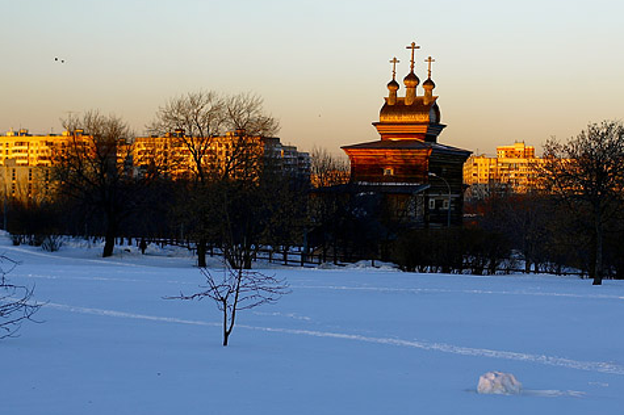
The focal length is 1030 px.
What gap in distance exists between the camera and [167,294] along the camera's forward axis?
27.8 m

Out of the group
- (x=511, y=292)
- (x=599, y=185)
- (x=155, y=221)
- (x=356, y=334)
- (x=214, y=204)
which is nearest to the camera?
(x=356, y=334)

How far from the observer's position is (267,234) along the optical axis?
156ft

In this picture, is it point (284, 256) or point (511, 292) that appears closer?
point (511, 292)

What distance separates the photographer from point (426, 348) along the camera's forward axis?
16919 millimetres

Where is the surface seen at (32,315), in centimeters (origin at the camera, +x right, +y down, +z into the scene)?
(-538, 209, 2005)

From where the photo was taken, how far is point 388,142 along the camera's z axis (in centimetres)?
6133

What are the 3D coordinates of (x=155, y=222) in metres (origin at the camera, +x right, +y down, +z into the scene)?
(-11.64, 1.13, 77.25)

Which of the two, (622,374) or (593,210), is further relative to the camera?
(593,210)

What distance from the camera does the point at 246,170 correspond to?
4831cm

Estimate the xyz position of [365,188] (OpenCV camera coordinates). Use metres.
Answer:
(2.94, -1.04, 56.09)

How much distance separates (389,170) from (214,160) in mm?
12875

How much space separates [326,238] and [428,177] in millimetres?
8535

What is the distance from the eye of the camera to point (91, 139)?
55898 millimetres

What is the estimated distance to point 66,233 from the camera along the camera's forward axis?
7924 centimetres

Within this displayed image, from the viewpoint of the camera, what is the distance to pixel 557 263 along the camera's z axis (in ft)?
166

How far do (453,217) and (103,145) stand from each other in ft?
68.2

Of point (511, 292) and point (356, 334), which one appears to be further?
point (511, 292)

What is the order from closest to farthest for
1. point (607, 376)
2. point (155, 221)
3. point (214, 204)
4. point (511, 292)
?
1. point (607, 376)
2. point (511, 292)
3. point (214, 204)
4. point (155, 221)

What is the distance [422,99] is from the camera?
6400 cm

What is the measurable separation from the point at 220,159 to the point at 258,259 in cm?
544

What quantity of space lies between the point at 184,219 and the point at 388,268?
9980mm

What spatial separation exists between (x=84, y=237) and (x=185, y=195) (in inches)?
1133
